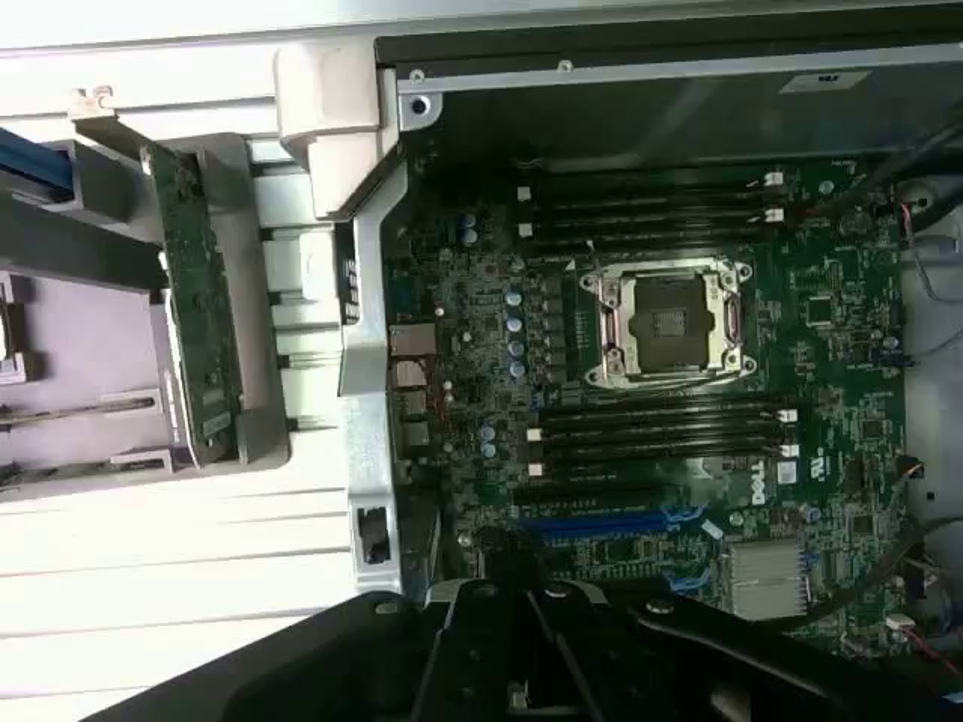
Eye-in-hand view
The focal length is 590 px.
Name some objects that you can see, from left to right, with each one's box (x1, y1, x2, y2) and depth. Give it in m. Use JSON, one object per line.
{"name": "green expansion card", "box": [141, 144, 241, 466], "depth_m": 0.308}
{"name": "green computer motherboard", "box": [384, 159, 906, 620], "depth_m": 0.354}
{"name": "silver CPU socket", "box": [579, 257, 757, 390], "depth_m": 0.351}

